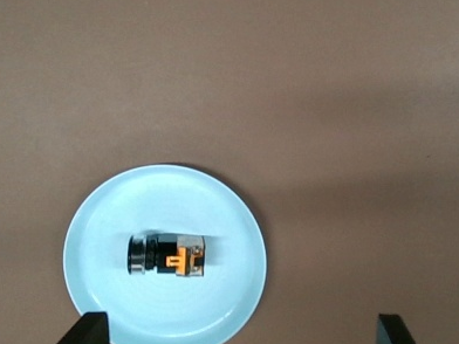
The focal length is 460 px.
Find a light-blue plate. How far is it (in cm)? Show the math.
Pixel: (165, 315)
Opposite edges: (95, 190), (236, 331)
Size in the image = √((236 − 95)² + (331 − 190)²) = 199 px
True size ≈ 18.5 cm
Distance from the camera = focal length × true size ÷ size in the image = 460 × 18.5 ÷ 199 = 42.8 cm
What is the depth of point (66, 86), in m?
0.41
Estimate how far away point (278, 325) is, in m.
0.45
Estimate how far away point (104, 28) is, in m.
0.41
